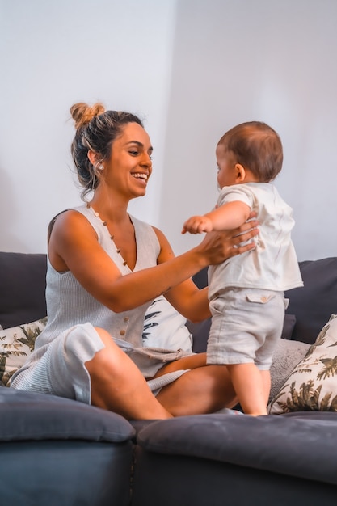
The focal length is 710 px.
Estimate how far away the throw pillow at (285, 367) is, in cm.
222.7
